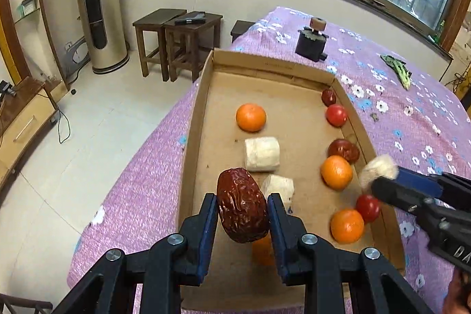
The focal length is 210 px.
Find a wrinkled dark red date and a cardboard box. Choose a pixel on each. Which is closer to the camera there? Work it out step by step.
Wrinkled dark red date: pixel (241, 202), depth ≈ 10.8 cm
Cardboard box: pixel (287, 89), depth ≈ 31.1 cm
Comparison: 10.8 < 31.1
Answer: wrinkled dark red date
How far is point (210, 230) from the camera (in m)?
0.089
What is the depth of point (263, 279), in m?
0.147
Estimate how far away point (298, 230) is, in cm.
8.5
